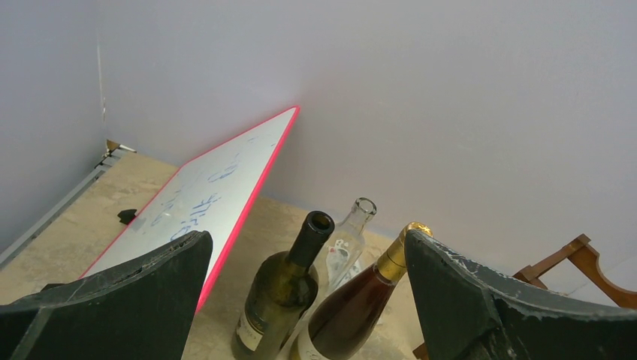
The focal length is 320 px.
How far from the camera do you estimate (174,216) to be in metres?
0.437

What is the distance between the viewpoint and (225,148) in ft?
1.909

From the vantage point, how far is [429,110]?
548mm

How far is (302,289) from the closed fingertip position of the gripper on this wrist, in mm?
220

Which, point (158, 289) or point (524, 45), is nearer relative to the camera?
point (158, 289)

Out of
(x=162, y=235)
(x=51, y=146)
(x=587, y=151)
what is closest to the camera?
(x=162, y=235)

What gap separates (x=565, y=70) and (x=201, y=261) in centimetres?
58.0

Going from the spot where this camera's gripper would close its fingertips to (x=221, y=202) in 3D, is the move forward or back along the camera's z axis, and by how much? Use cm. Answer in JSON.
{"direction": "forward", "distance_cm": 22.9}

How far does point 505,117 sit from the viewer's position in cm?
54.0

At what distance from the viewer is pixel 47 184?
54.0 cm

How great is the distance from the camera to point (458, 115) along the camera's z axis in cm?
54.7

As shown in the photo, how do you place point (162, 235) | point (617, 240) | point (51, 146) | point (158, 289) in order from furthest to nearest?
point (617, 240) → point (51, 146) → point (162, 235) → point (158, 289)

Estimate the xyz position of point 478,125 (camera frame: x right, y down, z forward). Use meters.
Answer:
(0.269, -0.099, 0.555)

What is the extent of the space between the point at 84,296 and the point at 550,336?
9.6cm

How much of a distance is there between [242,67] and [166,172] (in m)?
0.285

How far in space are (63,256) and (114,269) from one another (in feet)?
1.679

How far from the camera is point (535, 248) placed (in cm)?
72.5

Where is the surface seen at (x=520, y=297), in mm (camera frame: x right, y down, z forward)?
(44, 25, 71)

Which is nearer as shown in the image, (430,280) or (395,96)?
(430,280)

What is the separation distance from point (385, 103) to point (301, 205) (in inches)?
11.83

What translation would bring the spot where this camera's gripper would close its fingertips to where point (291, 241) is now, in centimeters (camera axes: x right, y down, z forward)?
(-5.8, 9.2, 50.5)

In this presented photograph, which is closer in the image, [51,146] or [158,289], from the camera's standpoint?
[158,289]

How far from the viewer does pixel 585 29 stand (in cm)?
44.8

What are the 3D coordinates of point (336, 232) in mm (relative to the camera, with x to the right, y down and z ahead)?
(17, 65, 432)

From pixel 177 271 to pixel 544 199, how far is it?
719mm

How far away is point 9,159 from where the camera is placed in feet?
1.470

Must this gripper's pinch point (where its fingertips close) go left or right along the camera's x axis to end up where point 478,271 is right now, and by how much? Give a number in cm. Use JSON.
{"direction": "right", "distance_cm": 5.2}
